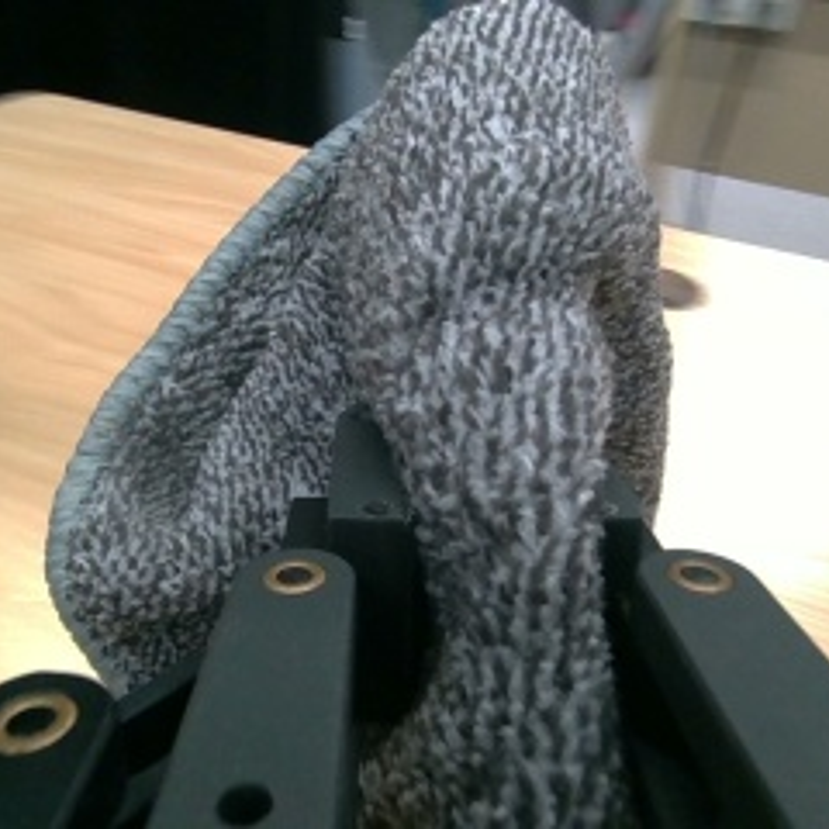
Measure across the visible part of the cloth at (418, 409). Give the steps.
True span ≈ 8.8 cm
Edges: (122, 375), (664, 438)
Span in pixels = √((664 - 122)² + (438 - 375)²) = 546 px
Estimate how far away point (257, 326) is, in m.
0.12
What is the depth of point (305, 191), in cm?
11.3
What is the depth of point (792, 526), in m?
0.26
